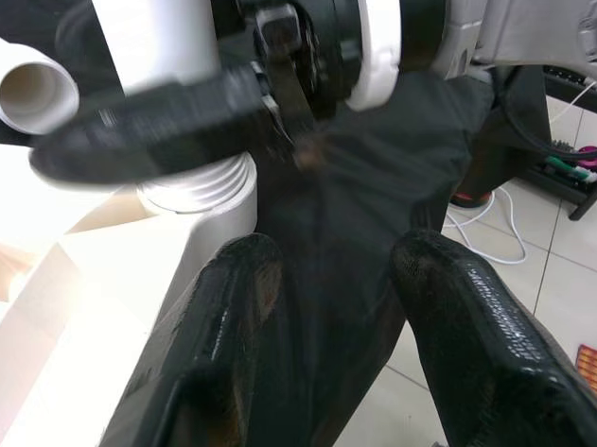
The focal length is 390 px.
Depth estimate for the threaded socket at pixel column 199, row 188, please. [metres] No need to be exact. 0.15 m
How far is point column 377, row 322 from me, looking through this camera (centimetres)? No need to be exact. 17 cm
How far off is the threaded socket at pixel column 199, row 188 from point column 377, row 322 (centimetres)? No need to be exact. 10 cm
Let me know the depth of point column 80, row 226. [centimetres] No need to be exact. 16 cm
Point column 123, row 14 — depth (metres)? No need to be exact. 0.11 m
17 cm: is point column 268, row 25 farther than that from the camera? No
